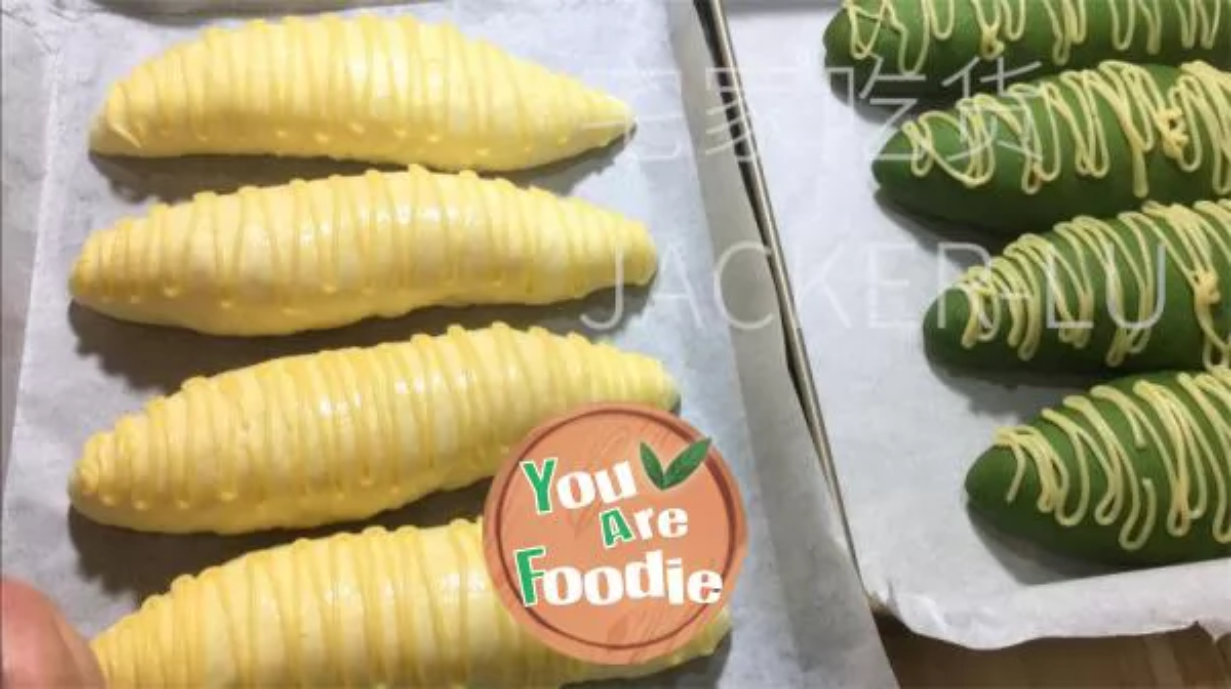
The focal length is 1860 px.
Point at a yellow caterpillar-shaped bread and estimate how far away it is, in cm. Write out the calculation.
Position in the image: (345, 431)
Edge pixels: (70, 489), (661, 366)
Span in pixels = sqrt((661 - 70)**2 + (489 - 366)**2) = 604 px
Physical span ~ 16.3 cm
Distance = focal length * physical span / span in pixels = 1860 * 16.3 / 604 = 50.2 cm
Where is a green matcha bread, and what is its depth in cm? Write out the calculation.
Position in the image: (1096, 298)
Edge pixels: (924, 331), (1227, 273)
Span in pixels = sqrt((1227 - 924)**2 + (331 - 273)**2) = 309 px
Physical span ~ 9.1 cm
Distance = focal length * physical span / span in pixels = 1860 * 9.1 / 309 = 54.8 cm
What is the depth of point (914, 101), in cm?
60.7
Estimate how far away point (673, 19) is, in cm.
60.2
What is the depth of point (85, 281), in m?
0.528
